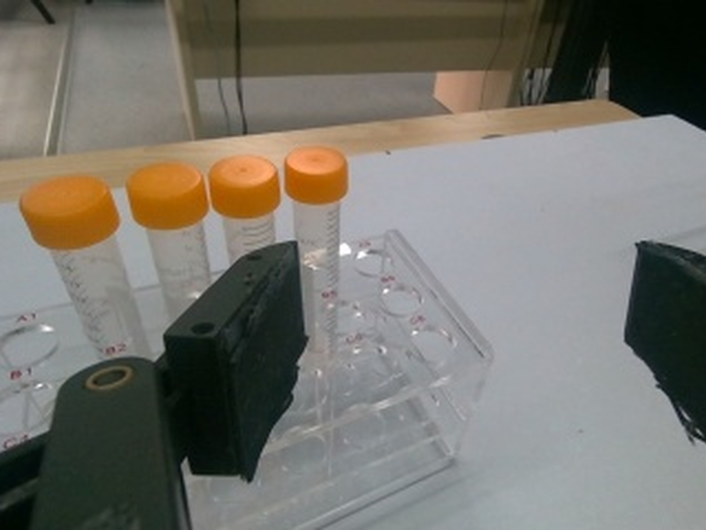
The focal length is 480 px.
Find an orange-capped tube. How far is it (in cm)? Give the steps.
Pixel: (243, 175)
Edge pixels: (219, 213), (278, 194)
Span in pixels = √((278 − 219)² + (213 − 194)²) = 62 px
Physical span ≈ 1.9 cm
Distance from the camera = focal length × physical span / span in pixels = 480 × 1.9 / 62 = 14.7 cm
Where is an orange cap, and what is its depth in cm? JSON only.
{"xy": [67, 204], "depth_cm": 12.4}
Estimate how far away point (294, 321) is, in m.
0.090
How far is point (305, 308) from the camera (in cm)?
17.7
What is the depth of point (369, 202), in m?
0.363
